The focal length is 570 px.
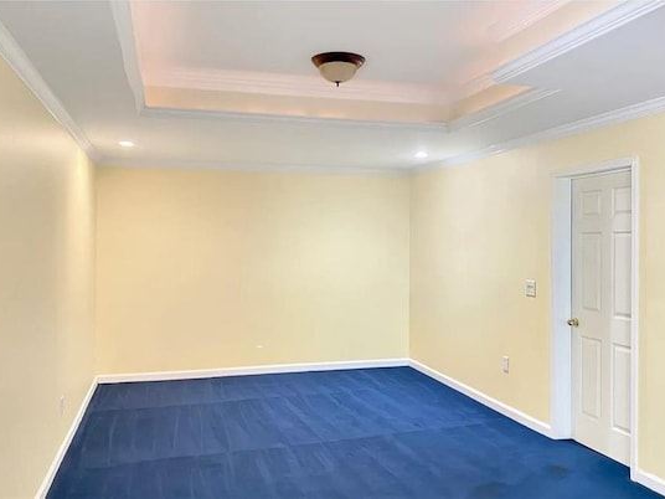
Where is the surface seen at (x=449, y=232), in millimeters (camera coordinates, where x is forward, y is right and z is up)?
(5746, 1192, 170)

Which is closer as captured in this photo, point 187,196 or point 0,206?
point 0,206

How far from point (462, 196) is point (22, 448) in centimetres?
414

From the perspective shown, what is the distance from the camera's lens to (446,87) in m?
4.20

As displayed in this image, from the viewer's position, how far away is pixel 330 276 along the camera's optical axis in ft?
21.4

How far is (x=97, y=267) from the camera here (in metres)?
5.81

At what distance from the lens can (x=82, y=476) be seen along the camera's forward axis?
3.54m

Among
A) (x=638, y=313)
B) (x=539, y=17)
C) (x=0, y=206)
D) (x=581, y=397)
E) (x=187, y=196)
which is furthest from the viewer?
(x=187, y=196)

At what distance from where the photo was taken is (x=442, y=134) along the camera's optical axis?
443cm

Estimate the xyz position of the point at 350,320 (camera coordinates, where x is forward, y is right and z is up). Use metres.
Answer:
(6.59, 0.21, -0.83)

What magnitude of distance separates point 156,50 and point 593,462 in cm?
384

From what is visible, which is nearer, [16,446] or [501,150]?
[16,446]

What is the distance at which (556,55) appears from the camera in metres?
2.51

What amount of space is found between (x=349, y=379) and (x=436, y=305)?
4.00 feet

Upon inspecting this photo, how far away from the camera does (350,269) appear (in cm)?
659

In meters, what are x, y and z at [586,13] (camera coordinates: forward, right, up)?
(2.50, 1.13, 1.05)

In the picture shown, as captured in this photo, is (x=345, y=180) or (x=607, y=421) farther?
(x=345, y=180)

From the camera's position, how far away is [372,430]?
442 centimetres

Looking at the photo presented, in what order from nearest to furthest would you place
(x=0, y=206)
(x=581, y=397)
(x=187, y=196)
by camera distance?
(x=0, y=206) → (x=581, y=397) → (x=187, y=196)

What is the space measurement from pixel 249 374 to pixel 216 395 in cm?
84

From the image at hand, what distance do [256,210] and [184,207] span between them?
77cm

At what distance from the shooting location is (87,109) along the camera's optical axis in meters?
3.59

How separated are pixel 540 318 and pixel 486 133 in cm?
148
